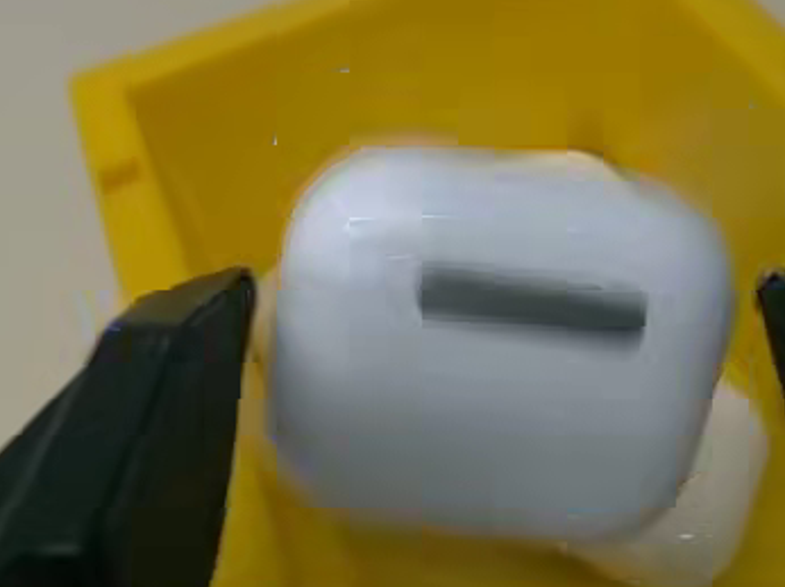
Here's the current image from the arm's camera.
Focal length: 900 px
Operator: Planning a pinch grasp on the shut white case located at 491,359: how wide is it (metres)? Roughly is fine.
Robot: 0.05 metres wide.
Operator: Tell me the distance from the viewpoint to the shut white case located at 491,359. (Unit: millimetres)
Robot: Around 90 millimetres.
